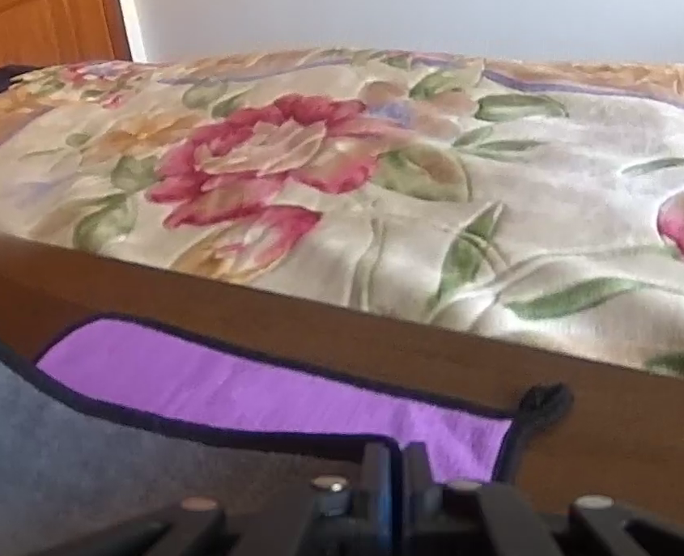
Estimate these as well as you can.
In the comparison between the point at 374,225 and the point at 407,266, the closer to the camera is the point at 407,266.
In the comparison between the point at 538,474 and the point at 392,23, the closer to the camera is the point at 538,474.
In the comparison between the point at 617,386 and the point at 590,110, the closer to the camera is the point at 617,386.
